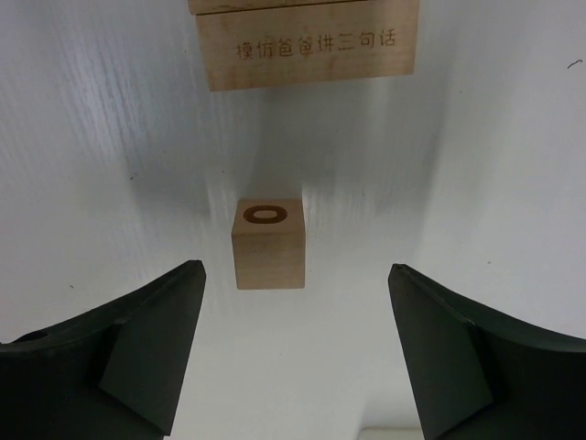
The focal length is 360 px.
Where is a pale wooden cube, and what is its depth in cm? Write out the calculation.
Location: (269, 226)
Edge pixels: (268, 200), (268, 288)
Apparent size = 288 - 200 = 88 px
True size ≈ 3.9 cm
Depth = focal length × true size / apparent size = 360 × 3.9 / 88 = 16.0 cm
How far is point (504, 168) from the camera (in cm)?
16.5
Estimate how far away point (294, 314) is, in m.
0.206
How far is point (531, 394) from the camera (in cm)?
6.1
